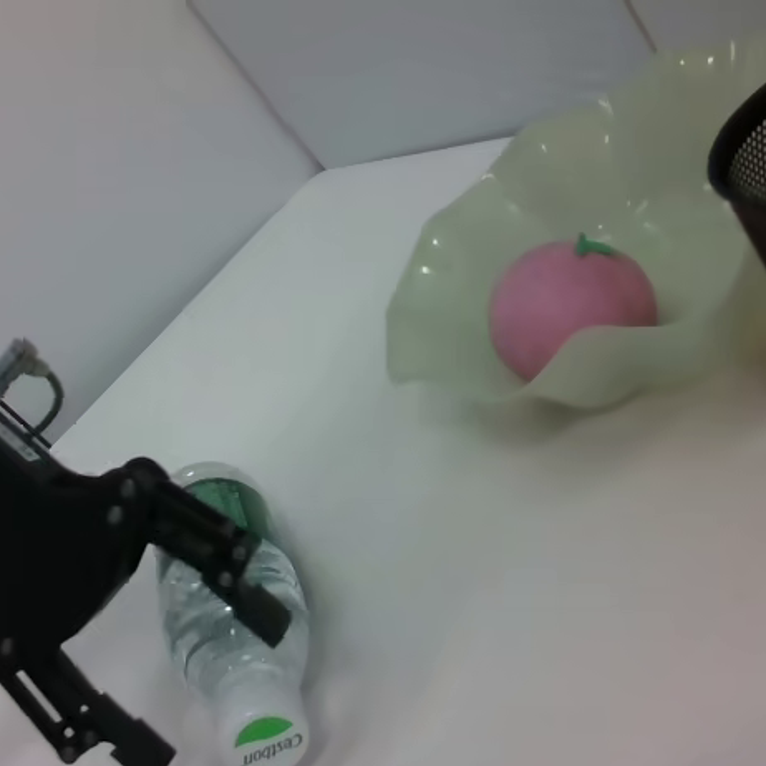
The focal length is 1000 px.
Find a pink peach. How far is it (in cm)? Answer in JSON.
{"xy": [574, 309], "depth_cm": 39.0}
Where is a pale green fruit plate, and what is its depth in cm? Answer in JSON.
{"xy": [456, 274], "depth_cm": 49.4}
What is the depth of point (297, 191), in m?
0.915
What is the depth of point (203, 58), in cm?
85.9
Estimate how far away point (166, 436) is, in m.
0.695
